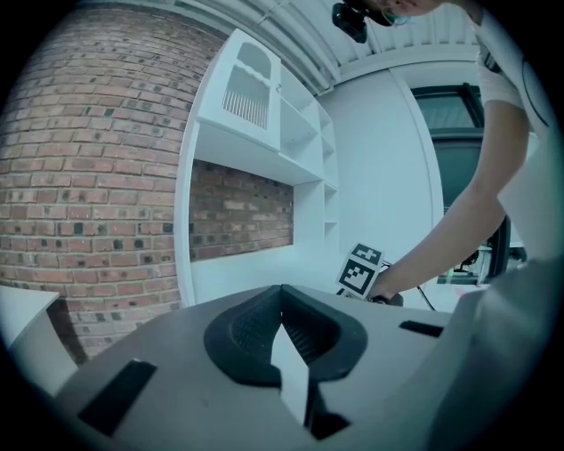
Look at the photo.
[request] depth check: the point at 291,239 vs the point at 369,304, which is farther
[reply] the point at 291,239
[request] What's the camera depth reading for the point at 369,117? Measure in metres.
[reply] approx. 0.951 metres
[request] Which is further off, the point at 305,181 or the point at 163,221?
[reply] the point at 305,181
